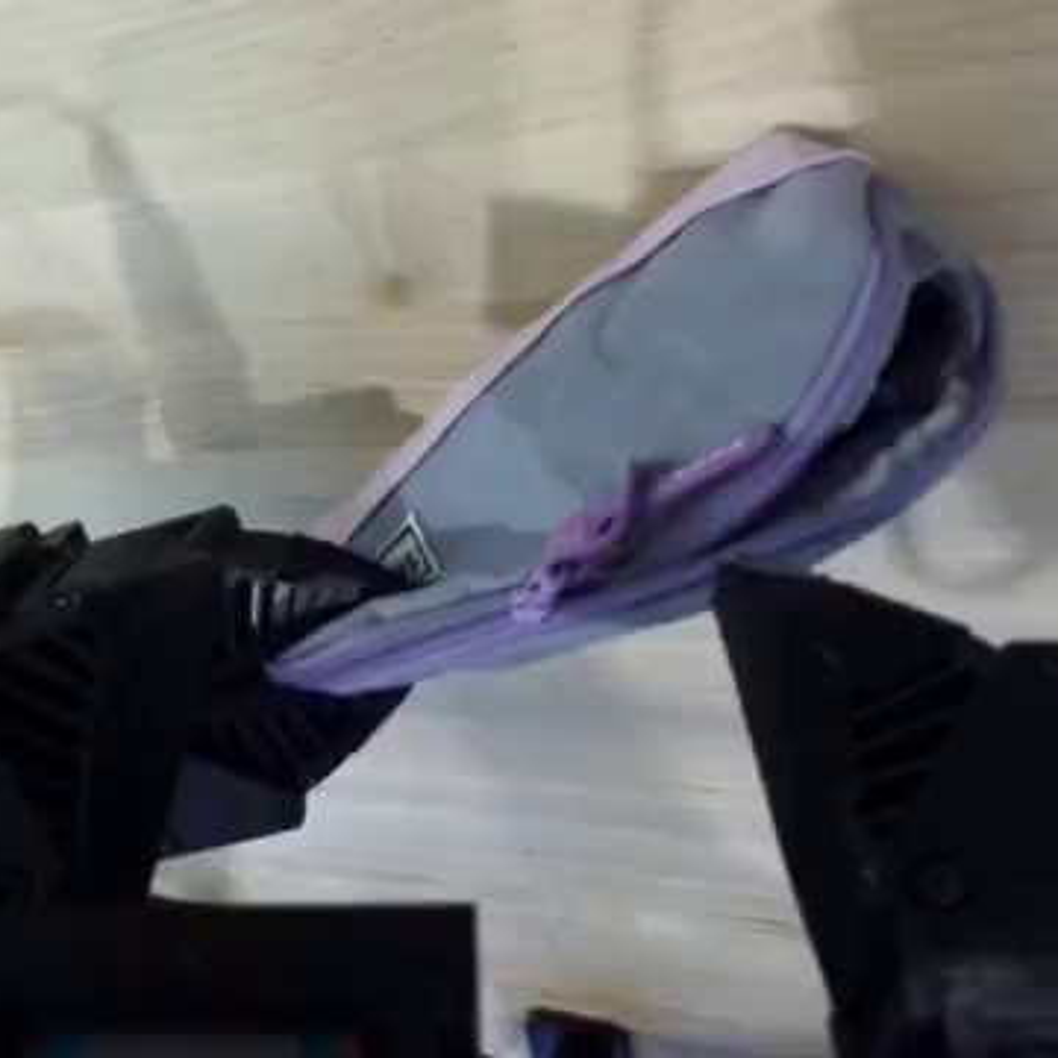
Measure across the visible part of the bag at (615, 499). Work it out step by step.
Physical span ~ 16.5 cm
Edges: (389, 687), (935, 236)
Apparent span = sqrt((935 - 389)**2 + (687 - 236)**2) = 708 px
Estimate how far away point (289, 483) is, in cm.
38.3
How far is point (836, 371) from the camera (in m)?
0.21
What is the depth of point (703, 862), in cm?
39.6
